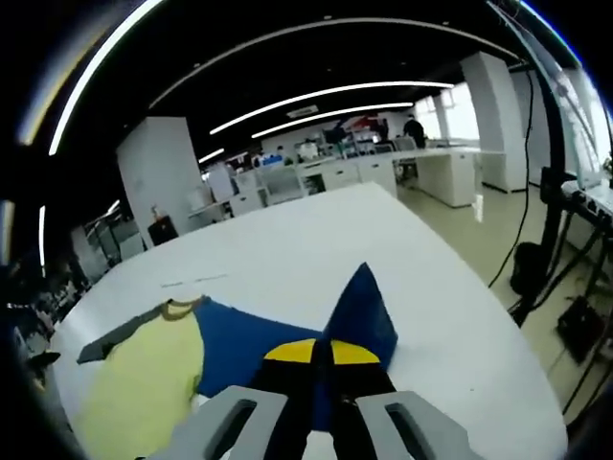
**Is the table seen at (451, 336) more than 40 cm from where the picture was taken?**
No.

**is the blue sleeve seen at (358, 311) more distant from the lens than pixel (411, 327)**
No.

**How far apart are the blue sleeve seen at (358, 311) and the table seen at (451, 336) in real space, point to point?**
12.6 cm.

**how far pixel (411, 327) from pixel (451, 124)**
516.1 cm.

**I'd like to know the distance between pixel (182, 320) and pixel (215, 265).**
20.4 cm.

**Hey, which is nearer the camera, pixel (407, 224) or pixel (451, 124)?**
Pixel (407, 224).

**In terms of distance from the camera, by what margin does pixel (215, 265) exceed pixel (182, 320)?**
18.3 cm.

